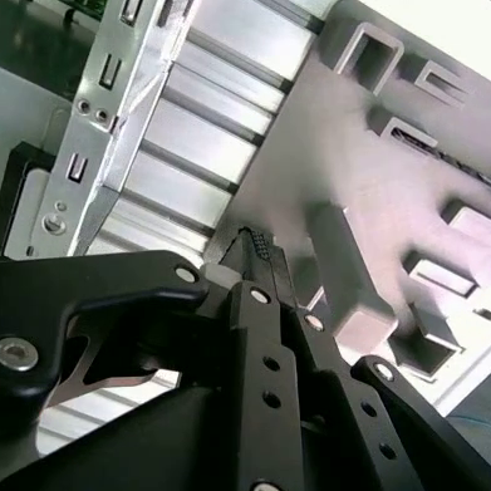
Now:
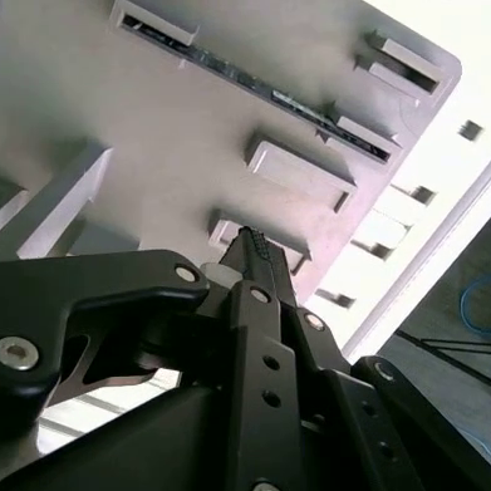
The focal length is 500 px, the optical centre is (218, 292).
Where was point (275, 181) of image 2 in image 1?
[462, 231]
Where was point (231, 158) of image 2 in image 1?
[433, 216]
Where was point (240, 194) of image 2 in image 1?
[433, 240]
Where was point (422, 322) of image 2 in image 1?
hidden
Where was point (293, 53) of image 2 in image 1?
[490, 147]
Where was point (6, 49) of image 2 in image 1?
[287, 141]
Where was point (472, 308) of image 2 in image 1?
out of view
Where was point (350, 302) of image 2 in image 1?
out of view
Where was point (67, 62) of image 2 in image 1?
[329, 150]
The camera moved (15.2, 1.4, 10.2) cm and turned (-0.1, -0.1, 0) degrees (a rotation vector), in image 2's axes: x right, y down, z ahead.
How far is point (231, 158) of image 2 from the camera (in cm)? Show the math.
Same point in image 1: (433, 216)
Lens distortion: small
With the camera's turn undone = (433, 216) rotated by (0.1, 0.1, 0) degrees = (434, 215)
Shift in x = 434 - 231 = 203 px
Pixels from centre = 434 - 218 = 216 px
Depth = (focal length * move right - pixels from centre * move ahead) / shift = (500 * 15.2 - 216 * 10.2) / 203 = (7600 - 2203.2) / 203 = 5396.8 / 203 = 26.6 cm
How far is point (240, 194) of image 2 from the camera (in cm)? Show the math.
Same point in image 1: (433, 240)
Lens distortion: small
With the camera's turn undone = (433, 240) rotated by (0.1, 0.1, 0) degrees = (434, 239)
Shift in x = 434 - 240 = 194 px
Pixels from centre = 434 - 218 = 216 px
Depth = (focal length * move right - pixels from centre * move ahead) / shift = (500 * 15.2 - 216 * 10.2) / 194 = (7600 - 2203.2) / 194 = 5396.8 / 194 = 27.8 cm
